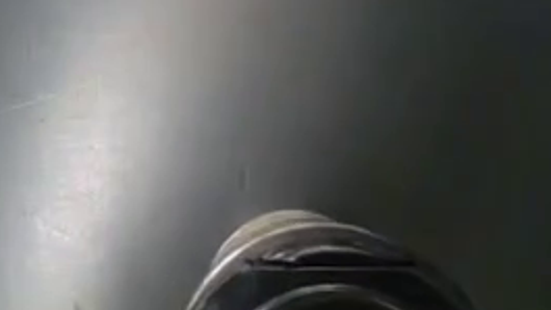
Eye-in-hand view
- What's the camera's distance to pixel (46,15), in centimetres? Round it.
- Roughly 19 centimetres
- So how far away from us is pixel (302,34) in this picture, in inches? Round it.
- Roughly 8 inches
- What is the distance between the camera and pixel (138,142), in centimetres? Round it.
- Roughly 19 centimetres
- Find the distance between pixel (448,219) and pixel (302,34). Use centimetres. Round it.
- Roughly 7 centimetres
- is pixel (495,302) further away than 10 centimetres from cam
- Yes
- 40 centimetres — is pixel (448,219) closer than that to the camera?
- Yes
